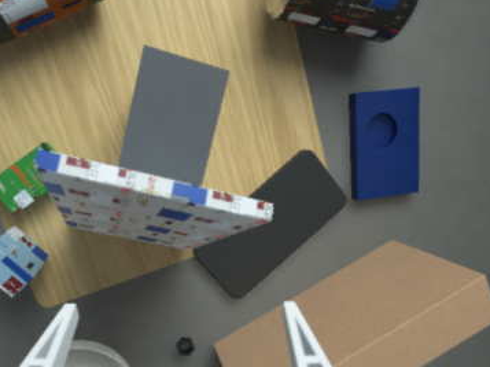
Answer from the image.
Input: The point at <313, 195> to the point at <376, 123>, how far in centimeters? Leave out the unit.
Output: 9.5
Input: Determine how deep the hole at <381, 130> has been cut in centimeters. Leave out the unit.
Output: 0.8
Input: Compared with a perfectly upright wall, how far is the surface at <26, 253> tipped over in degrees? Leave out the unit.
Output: 0
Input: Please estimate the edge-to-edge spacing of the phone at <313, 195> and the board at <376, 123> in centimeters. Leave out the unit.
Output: 0.9
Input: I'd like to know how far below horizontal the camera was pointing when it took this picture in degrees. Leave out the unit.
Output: 73
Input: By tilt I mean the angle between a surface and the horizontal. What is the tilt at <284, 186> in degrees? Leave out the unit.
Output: 0
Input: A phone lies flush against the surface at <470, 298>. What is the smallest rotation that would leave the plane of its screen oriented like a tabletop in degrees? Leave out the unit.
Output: 0
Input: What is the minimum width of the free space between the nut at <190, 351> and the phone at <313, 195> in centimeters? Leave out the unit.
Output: 5.9
